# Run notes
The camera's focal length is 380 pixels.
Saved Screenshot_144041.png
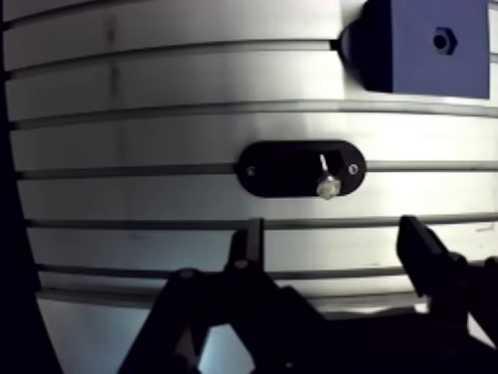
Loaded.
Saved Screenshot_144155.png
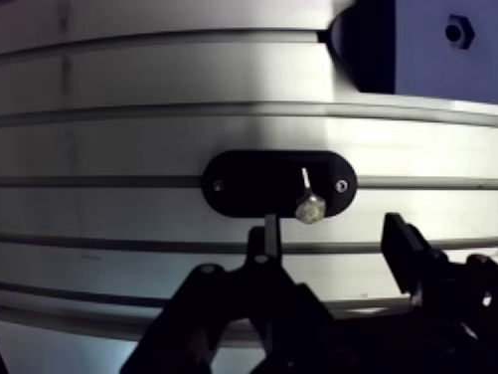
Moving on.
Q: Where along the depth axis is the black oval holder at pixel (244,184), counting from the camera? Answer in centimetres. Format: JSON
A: {"answer_cm": 24.9}
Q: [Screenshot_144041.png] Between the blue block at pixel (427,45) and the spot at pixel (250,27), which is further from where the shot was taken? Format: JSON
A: {"answer": "spot at pixel (250,27)"}
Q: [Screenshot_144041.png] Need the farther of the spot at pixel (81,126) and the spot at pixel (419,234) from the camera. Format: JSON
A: {"answer": "spot at pixel (81,126)"}
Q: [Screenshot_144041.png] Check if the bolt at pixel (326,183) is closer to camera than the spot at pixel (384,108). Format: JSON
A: {"answer": true}
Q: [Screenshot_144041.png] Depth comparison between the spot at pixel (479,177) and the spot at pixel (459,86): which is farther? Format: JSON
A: {"answer": "spot at pixel (479,177)"}
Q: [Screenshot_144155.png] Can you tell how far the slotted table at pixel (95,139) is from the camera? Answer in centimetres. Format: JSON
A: {"answer_cm": 25.9}
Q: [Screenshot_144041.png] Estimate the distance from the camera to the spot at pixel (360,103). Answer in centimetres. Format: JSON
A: {"answer_cm": 30.0}
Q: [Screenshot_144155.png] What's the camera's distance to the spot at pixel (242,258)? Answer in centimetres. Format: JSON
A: {"answer_cm": 27.7}
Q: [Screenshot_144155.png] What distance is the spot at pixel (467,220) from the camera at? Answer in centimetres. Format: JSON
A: {"answer_cm": 26.4}
